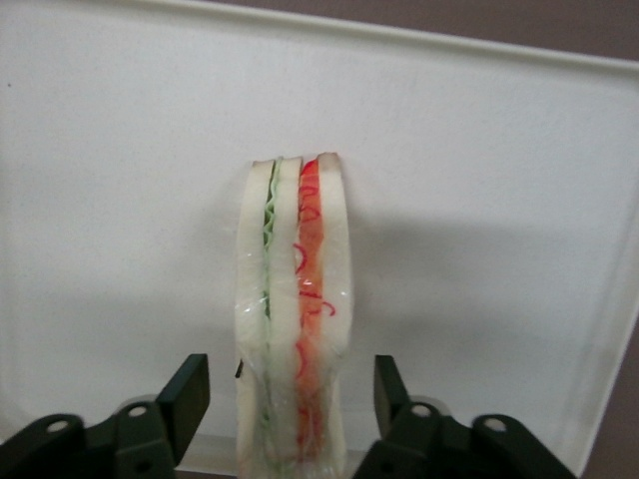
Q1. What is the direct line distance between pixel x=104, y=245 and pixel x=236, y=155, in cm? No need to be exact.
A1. 9 centimetres

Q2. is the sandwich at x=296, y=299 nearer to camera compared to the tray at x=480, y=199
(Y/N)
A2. Y

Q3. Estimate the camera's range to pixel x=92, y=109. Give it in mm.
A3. 201 millimetres

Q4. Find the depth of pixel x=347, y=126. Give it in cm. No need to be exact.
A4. 20 centimetres

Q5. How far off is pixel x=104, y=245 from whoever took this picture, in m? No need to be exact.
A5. 0.22 metres

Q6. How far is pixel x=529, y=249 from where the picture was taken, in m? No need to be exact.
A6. 0.22 metres

